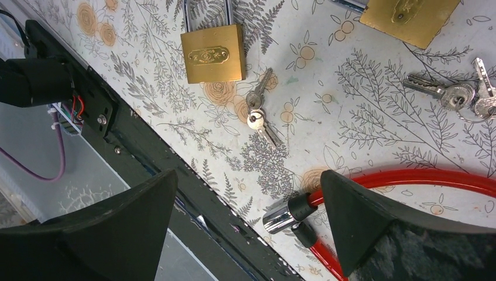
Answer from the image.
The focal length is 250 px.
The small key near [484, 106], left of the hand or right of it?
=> right
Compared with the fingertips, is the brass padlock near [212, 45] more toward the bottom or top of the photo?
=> top
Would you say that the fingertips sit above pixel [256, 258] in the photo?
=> yes
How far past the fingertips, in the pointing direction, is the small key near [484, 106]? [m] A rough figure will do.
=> about 0.05 m
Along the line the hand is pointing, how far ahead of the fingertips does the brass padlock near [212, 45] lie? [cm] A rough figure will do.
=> about 14 cm
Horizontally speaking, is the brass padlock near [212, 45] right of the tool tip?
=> no
